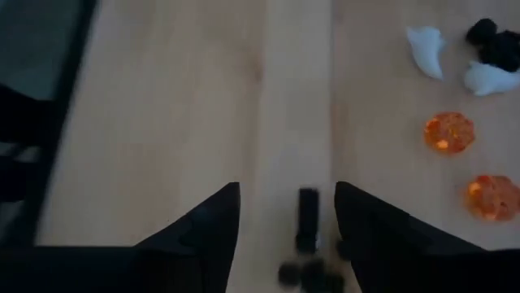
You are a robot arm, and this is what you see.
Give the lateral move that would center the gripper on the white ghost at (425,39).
right 9.0 cm

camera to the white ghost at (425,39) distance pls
16.1 cm

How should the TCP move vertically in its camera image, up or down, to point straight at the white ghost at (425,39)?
up

